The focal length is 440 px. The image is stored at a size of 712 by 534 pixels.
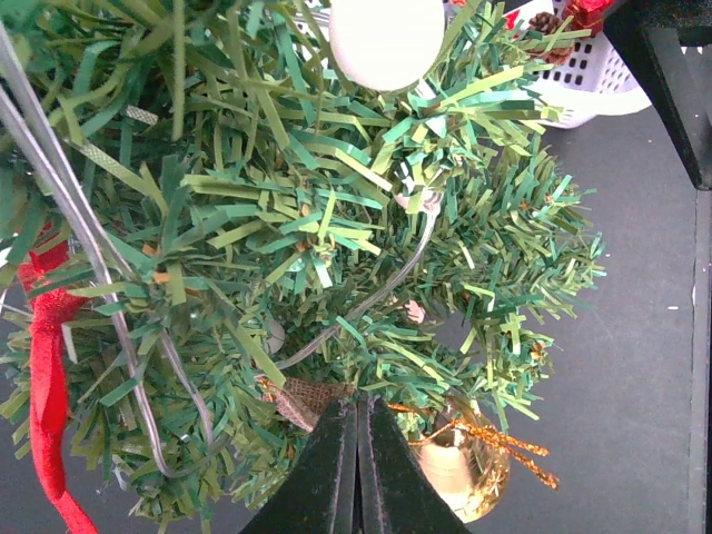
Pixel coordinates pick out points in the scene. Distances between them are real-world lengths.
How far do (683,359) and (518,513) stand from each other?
0.178 metres

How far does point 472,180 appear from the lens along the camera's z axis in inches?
5.75

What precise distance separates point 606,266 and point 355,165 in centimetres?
35.5

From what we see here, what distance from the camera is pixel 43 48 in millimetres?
64

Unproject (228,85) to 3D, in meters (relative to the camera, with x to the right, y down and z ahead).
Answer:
(-0.020, -0.029, 0.068)

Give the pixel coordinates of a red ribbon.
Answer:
[45, 367]

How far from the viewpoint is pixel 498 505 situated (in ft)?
1.155

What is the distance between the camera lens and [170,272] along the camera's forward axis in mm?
76

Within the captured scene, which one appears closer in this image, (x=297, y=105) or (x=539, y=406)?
(x=297, y=105)

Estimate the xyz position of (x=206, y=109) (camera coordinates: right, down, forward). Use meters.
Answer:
(-0.025, -0.026, 0.071)

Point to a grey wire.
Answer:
(367,300)

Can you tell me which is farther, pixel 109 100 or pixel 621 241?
pixel 621 241

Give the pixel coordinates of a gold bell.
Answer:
[467, 473]

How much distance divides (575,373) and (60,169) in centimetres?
37.9

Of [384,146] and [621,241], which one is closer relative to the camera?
[384,146]

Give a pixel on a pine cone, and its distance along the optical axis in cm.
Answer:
[545, 22], 36.6 cm

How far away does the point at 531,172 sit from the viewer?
13.5 centimetres

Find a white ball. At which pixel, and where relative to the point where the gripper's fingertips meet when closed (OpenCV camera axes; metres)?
(386,39), offset (0.003, -0.063, -0.039)

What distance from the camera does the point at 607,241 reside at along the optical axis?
36.6 centimetres

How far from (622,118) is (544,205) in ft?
1.037

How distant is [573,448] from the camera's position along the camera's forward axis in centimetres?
34.7

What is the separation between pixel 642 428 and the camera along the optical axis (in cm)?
33.8
